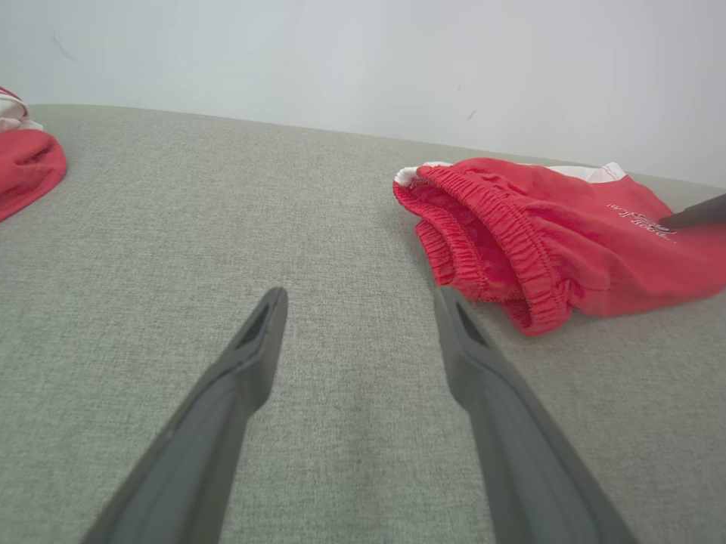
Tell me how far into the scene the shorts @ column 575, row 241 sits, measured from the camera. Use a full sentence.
The distance between the camera and the shorts @ column 575, row 241 comes out to 199 millimeters.
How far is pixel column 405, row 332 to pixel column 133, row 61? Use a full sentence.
The Euclidean distance from pixel column 405, row 332 to pixel column 133, row 61 measures 569 millimeters.
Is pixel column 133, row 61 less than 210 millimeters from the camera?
no
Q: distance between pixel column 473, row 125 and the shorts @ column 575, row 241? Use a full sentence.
Going straight from pixel column 473, row 125 to the shorts @ column 575, row 241 covers 478 millimeters.
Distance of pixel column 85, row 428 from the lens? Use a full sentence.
In this image, the depth of pixel column 85, row 428 is roughly 142 millimeters.
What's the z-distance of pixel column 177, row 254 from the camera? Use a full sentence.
The distance between the camera and pixel column 177, row 254 comes out to 213 millimeters.
